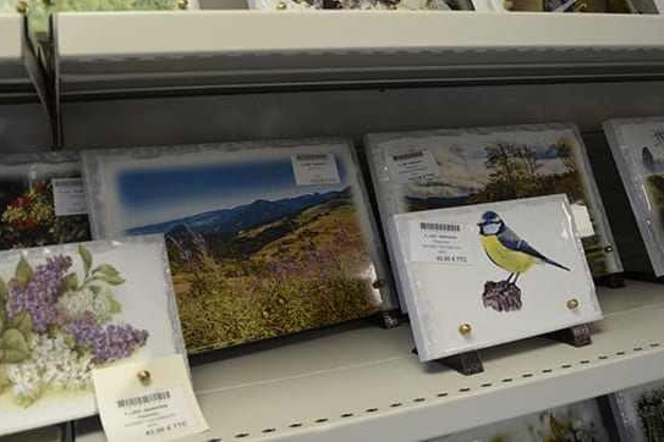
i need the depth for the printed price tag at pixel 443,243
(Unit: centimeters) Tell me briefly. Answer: It's 83.1 cm away.
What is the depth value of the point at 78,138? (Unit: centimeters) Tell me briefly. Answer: About 93.7 cm.
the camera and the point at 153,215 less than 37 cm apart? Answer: no
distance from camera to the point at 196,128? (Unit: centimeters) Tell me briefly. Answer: That's 98.2 cm.
